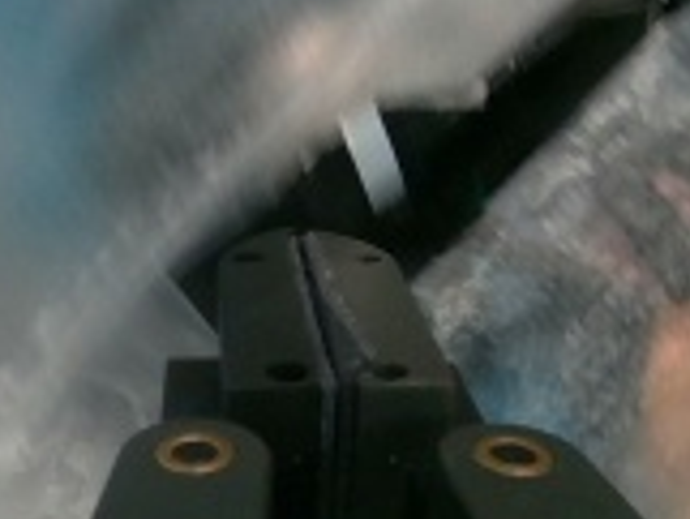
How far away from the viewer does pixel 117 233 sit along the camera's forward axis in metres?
0.19

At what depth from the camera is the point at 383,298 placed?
0.339ft

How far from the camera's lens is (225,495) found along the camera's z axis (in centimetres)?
7.1

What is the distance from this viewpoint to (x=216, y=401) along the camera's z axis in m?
0.09

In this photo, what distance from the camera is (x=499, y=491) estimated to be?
0.238ft

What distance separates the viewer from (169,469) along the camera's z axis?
2.91 inches

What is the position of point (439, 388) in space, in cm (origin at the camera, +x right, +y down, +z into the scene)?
(0.8, 1.2, 8.6)

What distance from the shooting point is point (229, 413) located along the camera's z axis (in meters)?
0.09

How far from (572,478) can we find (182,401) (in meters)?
0.04

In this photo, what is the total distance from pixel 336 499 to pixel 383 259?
0.04 m

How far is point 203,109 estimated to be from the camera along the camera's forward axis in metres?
0.20

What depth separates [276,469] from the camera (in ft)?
0.28

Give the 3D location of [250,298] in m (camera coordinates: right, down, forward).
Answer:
(-0.011, 0.004, 0.105)

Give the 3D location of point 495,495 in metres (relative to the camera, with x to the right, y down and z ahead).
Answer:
(0.011, 0.018, 0.072)
